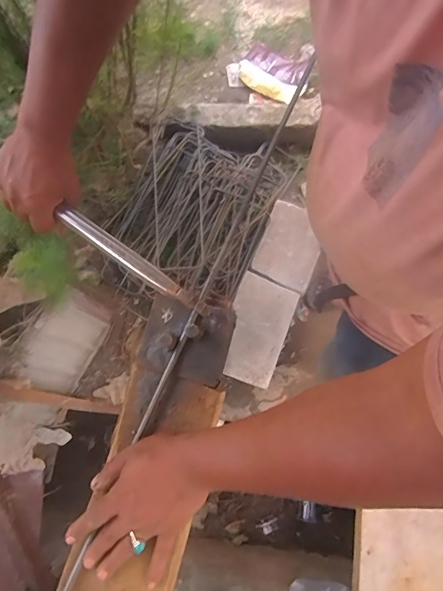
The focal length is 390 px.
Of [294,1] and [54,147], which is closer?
[54,147]

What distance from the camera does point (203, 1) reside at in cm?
156.7

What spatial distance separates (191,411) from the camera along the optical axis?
1.460 ft

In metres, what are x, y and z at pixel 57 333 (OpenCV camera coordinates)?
(-0.471, 0.109, 1.128)

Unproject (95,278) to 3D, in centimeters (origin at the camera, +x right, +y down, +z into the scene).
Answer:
(-42.4, -5.6, 131.8)

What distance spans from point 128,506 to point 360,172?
373mm

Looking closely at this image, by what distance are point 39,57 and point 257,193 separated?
102.6cm

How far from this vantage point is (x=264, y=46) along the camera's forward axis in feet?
4.79

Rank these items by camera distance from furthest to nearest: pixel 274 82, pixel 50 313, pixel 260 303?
pixel 274 82, pixel 260 303, pixel 50 313

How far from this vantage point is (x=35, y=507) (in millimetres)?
1225

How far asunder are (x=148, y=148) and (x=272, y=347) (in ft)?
2.56

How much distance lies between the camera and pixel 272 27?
146.6cm

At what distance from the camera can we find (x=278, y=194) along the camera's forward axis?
4.340ft

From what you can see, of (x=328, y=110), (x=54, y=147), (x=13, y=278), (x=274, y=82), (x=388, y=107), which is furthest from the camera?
(x=274, y=82)

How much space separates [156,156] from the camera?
1.34 m

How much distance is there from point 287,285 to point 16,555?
1130mm

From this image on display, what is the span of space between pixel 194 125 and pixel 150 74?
0.744 ft

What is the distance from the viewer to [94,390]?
51.62 inches

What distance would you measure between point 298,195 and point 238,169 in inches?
8.97

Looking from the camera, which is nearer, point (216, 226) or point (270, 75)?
point (216, 226)

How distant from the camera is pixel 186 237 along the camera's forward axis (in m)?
1.31

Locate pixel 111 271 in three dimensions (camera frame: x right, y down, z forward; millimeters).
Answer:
(-350, -77, 1248)

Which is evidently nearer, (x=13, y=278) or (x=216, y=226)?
(x=13, y=278)
